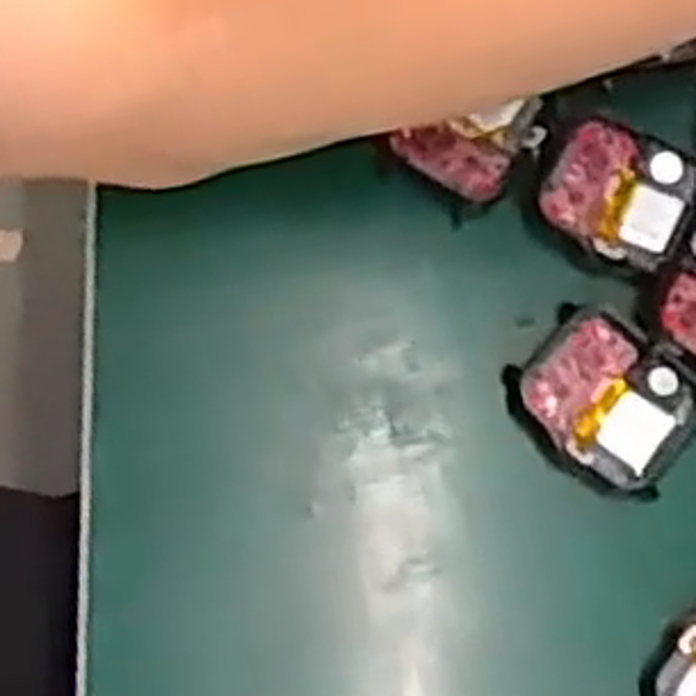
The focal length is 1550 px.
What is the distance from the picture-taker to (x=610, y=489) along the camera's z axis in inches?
15.74

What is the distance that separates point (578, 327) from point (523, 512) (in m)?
0.050

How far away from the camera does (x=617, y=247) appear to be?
41.0cm

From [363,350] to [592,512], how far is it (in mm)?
72

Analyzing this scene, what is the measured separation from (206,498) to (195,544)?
0.039ft

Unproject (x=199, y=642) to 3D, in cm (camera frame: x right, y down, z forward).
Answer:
(-3.7, 7.4, 38.9)

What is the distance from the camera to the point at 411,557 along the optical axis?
1.305ft

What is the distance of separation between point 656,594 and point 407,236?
0.112 m

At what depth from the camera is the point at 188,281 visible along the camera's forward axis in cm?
40.0

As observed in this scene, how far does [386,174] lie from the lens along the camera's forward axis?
16.11 inches

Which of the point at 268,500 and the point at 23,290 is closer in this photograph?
the point at 268,500

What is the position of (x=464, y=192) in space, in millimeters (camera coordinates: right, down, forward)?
(31, -41, 410)

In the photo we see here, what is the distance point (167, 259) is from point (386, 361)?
63 millimetres

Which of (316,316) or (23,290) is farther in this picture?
(23,290)

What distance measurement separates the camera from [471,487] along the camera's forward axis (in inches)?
15.86

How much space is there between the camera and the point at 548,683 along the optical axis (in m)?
0.398

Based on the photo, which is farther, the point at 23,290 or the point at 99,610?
the point at 23,290

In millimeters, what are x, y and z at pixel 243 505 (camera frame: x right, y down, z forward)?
(-27, 40, 395)

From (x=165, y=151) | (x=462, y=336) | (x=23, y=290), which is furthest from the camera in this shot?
(x=23, y=290)

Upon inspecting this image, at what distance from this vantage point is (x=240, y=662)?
388mm

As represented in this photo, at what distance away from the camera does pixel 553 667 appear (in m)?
0.398

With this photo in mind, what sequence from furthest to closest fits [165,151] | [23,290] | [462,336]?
[23,290] > [462,336] > [165,151]

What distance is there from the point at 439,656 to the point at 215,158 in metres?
0.137
